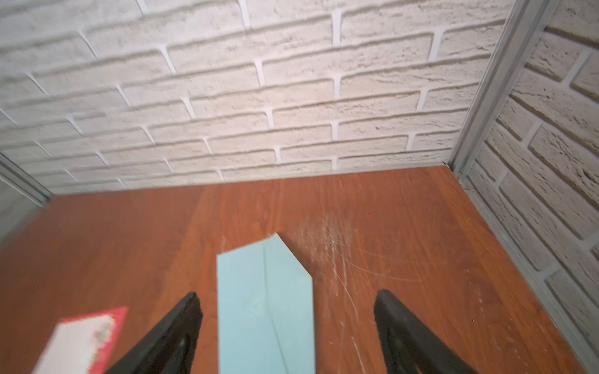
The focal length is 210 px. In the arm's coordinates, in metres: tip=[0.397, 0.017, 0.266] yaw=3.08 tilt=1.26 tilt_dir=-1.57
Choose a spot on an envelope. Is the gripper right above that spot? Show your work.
Envelope: at (266, 308)
Where the gripper would land: (323, 371)
Error right in the image ≈ -0.084 m
Error up in the image ≈ 0.076 m
Image right, in the arm's axes = (cos(yaw), sin(yaw)) = (cos(3.08), sin(3.08)) = (-0.998, 0.062)
Image up, in the arm's axes = (-sin(yaw), cos(yaw)) = (-0.062, -0.998)
Move = error right × image right + error up × image up = -0.084 × (-0.998, 0.062) + 0.076 × (-0.062, -0.998) = (0.079, -0.081) m
Goal = tip + move = (0.397, 0.017) + (0.079, -0.081) = (0.476, -0.064) m
Length of the move = √(0.079² + (-0.081)²) = 0.113 m
Lined up (within 0.02 m)? 0.113 ≥ 0.02, so no
